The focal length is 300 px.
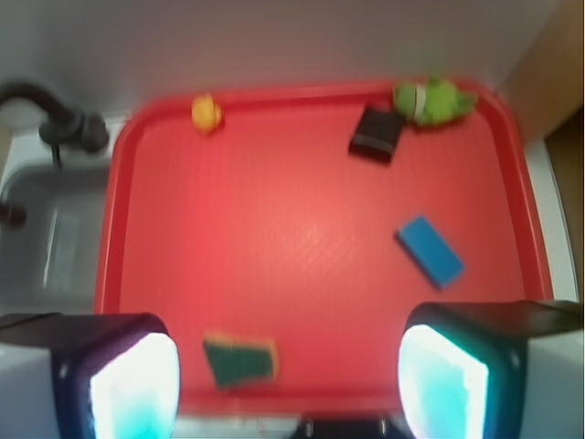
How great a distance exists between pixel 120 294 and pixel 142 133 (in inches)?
6.89

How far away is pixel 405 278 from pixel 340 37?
226 mm

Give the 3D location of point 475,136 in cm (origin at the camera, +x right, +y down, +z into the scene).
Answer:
(20.2, -8.9, 29.6)

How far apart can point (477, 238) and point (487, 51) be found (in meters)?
0.176

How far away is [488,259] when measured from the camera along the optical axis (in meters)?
0.267

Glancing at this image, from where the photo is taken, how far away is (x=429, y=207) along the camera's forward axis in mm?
284

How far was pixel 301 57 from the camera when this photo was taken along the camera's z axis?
287mm

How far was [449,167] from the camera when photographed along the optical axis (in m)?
0.291

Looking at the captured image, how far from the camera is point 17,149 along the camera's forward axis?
1.155ft

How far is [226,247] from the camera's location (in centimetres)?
29.3

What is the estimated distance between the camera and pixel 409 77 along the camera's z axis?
30.3cm

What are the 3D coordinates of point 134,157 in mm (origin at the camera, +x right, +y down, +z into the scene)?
(-157, -73, 326)

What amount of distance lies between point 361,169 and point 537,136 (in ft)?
0.544

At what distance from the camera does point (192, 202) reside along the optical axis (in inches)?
12.09

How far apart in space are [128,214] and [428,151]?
0.314 m

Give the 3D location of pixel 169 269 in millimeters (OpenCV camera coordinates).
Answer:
(-106, 44, 293)

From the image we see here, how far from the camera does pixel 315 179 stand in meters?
0.300

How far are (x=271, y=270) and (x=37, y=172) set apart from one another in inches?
12.02
